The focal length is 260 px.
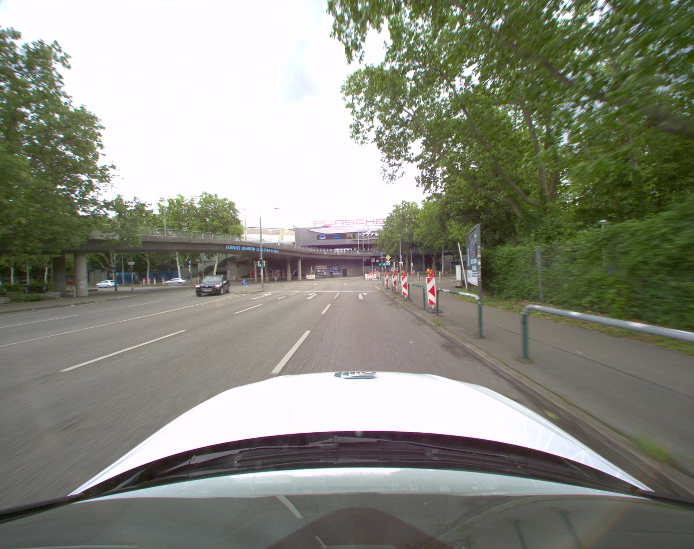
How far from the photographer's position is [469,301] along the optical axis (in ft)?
37.8

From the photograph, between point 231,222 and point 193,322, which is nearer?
point 193,322

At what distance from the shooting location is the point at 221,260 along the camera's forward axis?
73.3m

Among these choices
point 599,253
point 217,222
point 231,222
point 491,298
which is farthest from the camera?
point 231,222

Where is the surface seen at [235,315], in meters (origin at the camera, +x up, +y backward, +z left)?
(-1.57, -9.65, 4.33)

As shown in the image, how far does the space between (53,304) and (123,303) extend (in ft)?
15.1

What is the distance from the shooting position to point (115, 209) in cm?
1963

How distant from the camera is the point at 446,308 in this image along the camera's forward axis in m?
9.80

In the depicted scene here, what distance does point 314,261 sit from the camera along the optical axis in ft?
226

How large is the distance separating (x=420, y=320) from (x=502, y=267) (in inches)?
220

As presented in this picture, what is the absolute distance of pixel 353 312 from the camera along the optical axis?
10096 mm

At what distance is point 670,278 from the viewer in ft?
16.8

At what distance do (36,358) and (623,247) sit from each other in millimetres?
12196

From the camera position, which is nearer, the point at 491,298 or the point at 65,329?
the point at 65,329

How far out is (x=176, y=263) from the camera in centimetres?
6039

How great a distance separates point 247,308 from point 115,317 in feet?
15.6

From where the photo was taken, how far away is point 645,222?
5.75 meters

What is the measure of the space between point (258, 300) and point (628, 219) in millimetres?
15085

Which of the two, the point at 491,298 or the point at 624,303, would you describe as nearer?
the point at 624,303

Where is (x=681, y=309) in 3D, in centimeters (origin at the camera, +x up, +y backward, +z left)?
(-68, -493, -625)

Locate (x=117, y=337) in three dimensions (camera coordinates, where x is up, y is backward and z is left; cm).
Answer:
(-159, -654, 589)

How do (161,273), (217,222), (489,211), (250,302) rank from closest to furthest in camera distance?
(250,302), (489,211), (217,222), (161,273)

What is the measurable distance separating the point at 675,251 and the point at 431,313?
5568mm
